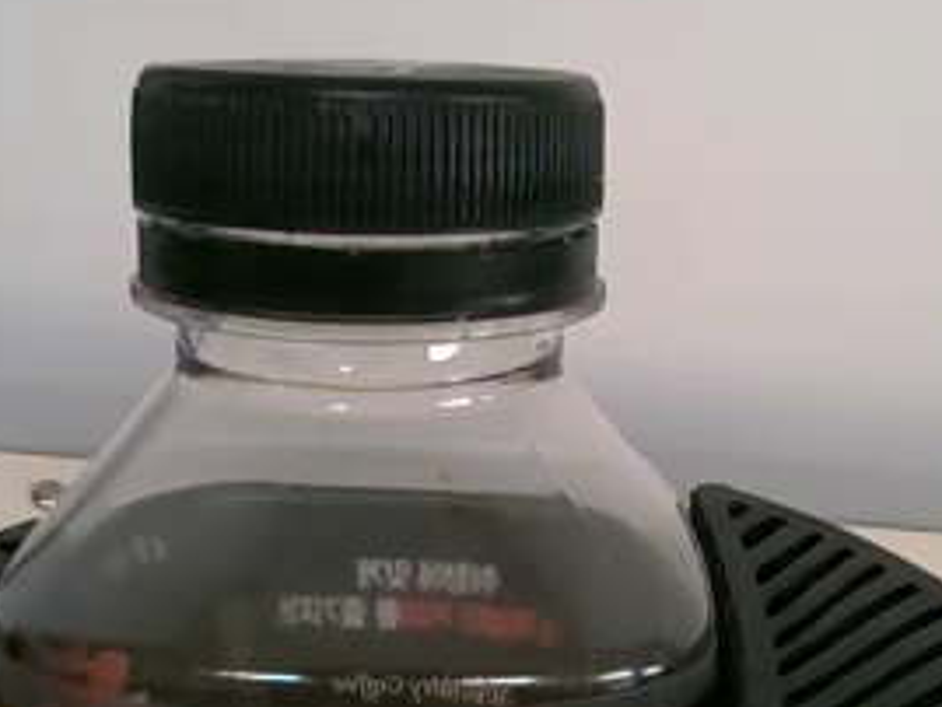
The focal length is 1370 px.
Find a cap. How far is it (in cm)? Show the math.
Position in the image: (306, 190)
Edges: (134, 190), (600, 190)
Size in pixels = 600 - 134 = 466 px
Real size ≈ 3.5 cm
Distance from the camera = focal length * real size / size in pixels = 1370 * 3.5 / 466 = 10.3 cm
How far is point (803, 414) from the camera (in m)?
0.647
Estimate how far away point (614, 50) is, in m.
0.482
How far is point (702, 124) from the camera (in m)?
0.511
